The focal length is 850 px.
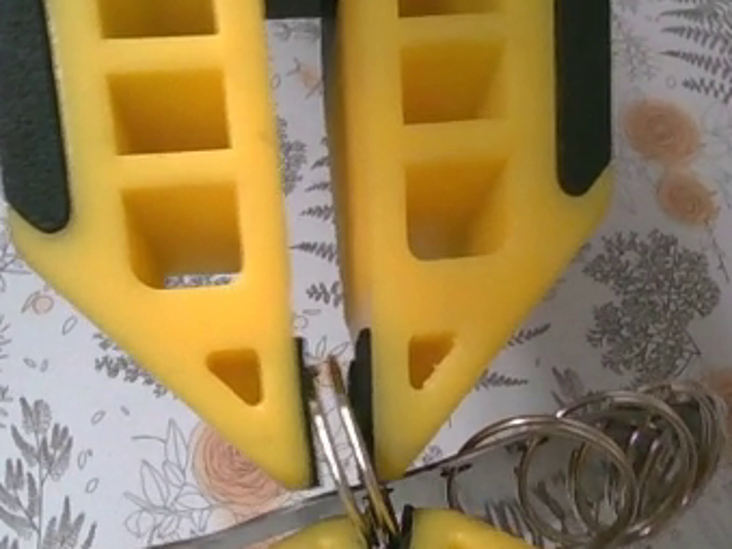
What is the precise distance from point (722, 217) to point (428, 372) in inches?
13.25

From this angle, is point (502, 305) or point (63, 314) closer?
point (502, 305)

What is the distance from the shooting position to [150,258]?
9.1 centimetres

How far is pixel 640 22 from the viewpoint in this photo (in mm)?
450

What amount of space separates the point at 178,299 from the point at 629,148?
0.356 meters

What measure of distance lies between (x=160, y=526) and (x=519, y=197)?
24.1cm

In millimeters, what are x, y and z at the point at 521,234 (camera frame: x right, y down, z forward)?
(17, -4, 90)

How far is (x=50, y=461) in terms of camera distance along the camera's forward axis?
0.300 meters

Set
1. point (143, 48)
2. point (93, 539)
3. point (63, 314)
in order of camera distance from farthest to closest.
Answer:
point (63, 314) → point (93, 539) → point (143, 48)

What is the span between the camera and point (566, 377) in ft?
1.107

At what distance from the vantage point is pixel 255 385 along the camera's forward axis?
0.091 meters

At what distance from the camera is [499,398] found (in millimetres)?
329

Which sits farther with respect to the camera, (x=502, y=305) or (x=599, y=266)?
(x=599, y=266)

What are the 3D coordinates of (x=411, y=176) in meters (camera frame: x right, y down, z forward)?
(0.005, -0.010, 0.087)

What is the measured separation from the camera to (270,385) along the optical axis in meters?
0.087

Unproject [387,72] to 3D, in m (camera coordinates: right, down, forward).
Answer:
(0.002, -0.020, 0.085)

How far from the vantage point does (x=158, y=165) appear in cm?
8.3

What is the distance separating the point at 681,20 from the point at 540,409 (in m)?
0.253

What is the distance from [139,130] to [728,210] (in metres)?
0.358

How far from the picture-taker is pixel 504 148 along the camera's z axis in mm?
87

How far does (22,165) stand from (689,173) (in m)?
0.371

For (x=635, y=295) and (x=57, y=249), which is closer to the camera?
(x=57, y=249)

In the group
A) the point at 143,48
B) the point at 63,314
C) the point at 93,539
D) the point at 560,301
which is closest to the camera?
the point at 143,48
